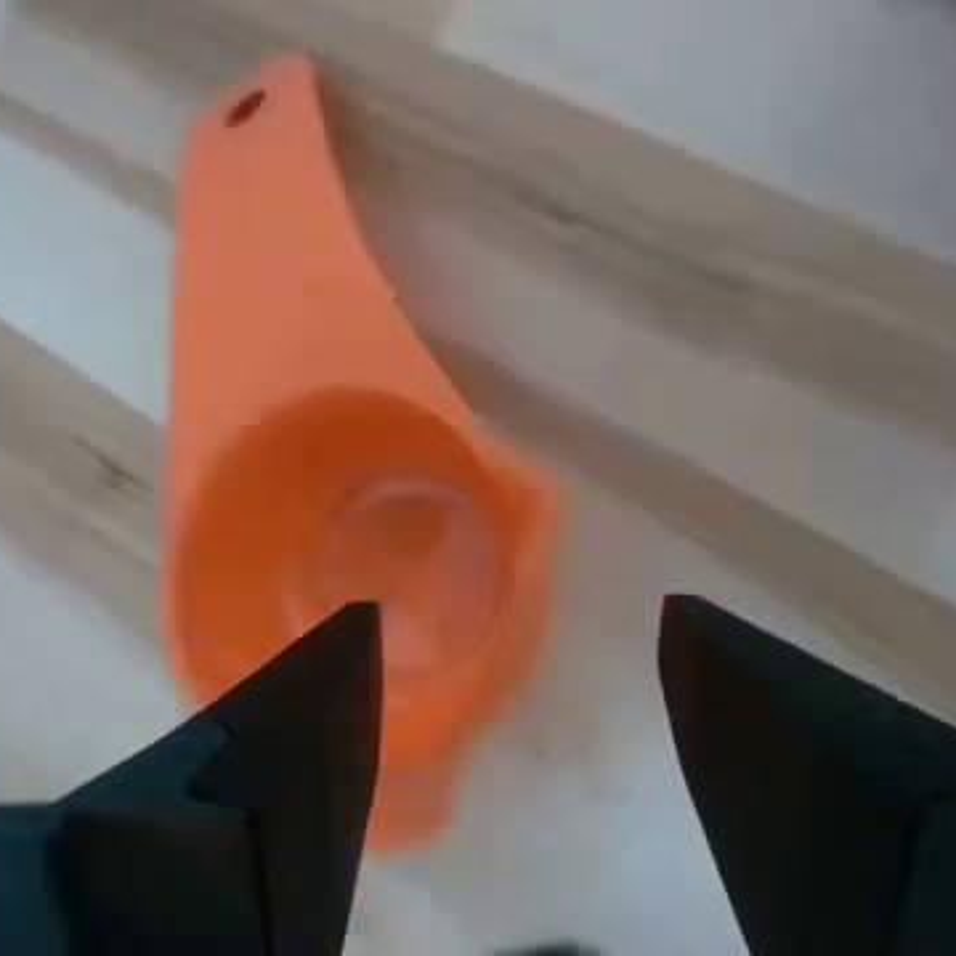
How much lateral travel brings the tool tip in line with the small orange plastic measuring cup seen at 351,495, in centimeters?
Answer: About 2.6 centimeters left.
Is the small orange plastic measuring cup seen at 351,495 still farther away than 2 centimeters along the line the tool tip is pointing? Write 1 for yes and 0 for no.
Answer: 1
In the gripper frame, how far must I translate up or down so I'm aligned with the small orange plastic measuring cup seen at 351,495, in centimeters?
Answer: Jog 0.2 centimeters up.
